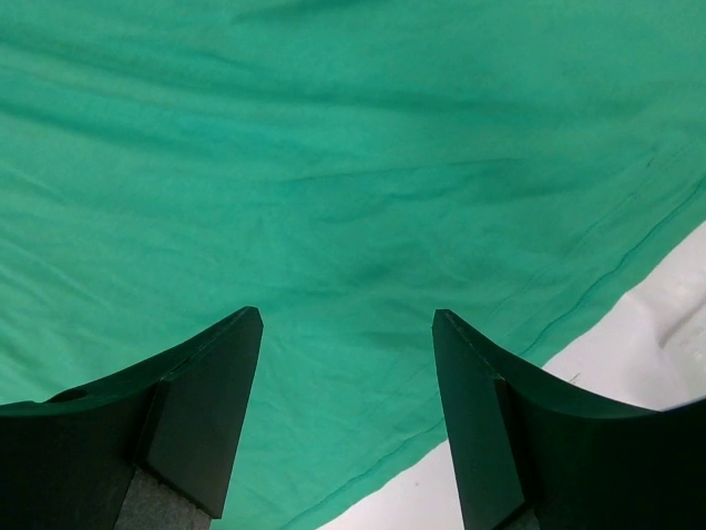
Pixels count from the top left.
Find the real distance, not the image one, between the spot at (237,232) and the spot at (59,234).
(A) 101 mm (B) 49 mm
A

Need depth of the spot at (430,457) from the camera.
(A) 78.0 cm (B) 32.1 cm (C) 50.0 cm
B

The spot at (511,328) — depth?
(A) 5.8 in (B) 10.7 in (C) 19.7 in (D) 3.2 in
B

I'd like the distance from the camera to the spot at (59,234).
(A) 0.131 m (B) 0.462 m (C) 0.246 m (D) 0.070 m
C

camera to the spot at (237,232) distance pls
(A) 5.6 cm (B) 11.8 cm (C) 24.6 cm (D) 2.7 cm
C

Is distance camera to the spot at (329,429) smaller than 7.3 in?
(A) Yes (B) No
B

